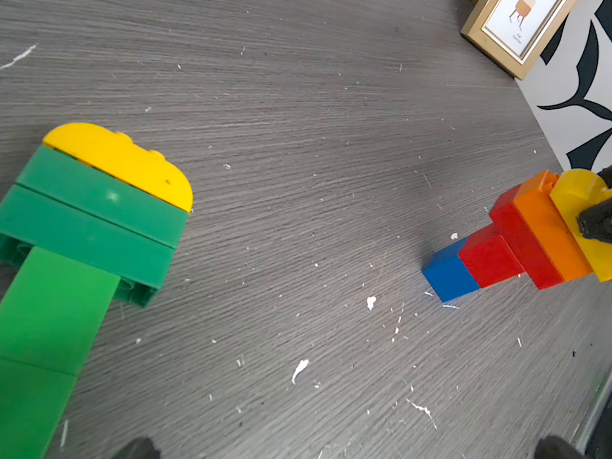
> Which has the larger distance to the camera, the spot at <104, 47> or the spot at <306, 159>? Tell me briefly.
The spot at <306, 159> is more distant.
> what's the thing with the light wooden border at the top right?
It's a framed picture of a brown animal.
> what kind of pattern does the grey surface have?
streaky wood grain
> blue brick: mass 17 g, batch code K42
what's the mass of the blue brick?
The blue brick's mass is 17 g.
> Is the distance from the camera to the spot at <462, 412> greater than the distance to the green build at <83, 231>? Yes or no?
yes
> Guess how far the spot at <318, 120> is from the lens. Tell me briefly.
324 mm.
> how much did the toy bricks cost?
I can't tell the price of the bricks from the photo.
